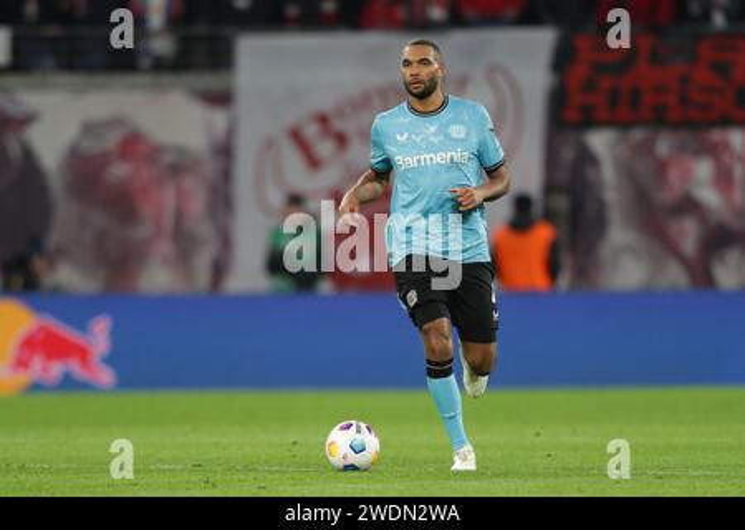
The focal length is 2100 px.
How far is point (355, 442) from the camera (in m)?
12.078
